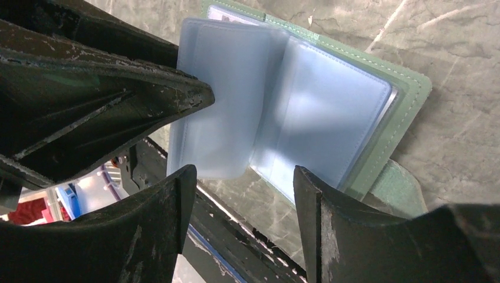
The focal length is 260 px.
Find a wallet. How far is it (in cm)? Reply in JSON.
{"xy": [308, 107], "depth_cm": 14.6}
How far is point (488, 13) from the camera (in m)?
0.094
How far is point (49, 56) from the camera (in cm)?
7.9
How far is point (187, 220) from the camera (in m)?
0.129
